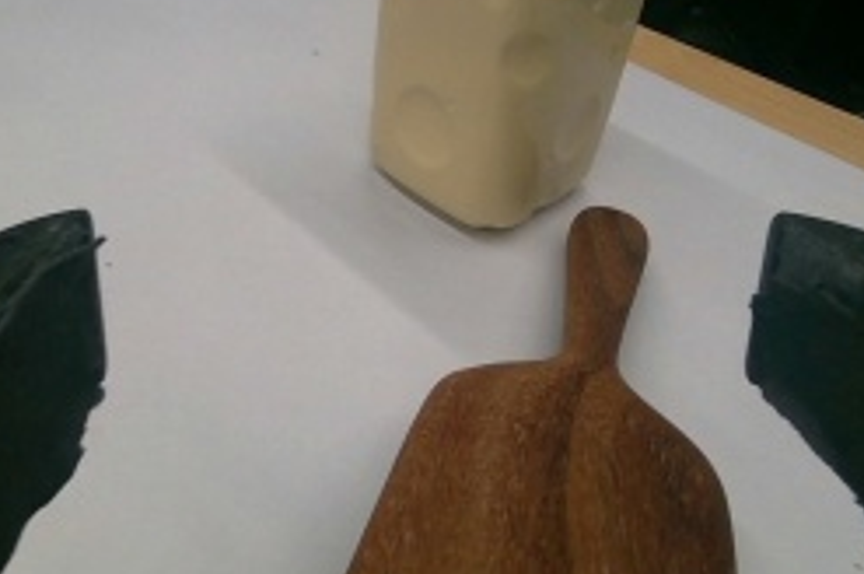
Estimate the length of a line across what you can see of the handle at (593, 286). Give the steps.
Physical size ≈ 2.2 cm
Endpoints: (569, 280), (633, 296)
Size in the image = √((633 - 569)² + (296 - 280)²) = 66 px
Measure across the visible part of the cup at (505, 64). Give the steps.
Physical size ≈ 9.5 cm
Endpoints: (380, 26), (611, 97)
Size in the image = √((611 - 380)² + (97 - 26)²) = 242 px
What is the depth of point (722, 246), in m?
0.320
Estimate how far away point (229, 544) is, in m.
0.205
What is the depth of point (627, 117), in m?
0.403
